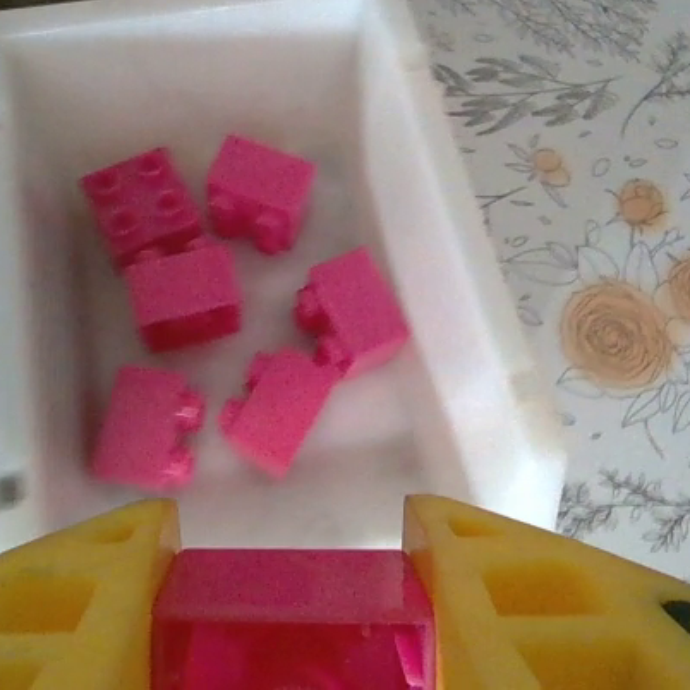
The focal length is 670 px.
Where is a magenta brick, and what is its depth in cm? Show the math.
Position in the image: (260, 184)
Edge pixels: (208, 178), (303, 212)
Apparent size = √((303 − 208)² + (212 − 178)²) = 101 px
Physical size ≈ 3.2 cm
Distance from the camera = focal length × physical size ÷ apparent size = 670 × 3.2 ÷ 101 = 21.2 cm
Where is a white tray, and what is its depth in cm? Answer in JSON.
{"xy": [308, 64], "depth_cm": 20.6}
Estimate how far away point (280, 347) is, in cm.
22.7
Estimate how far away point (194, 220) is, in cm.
21.7
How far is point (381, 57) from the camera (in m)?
0.186
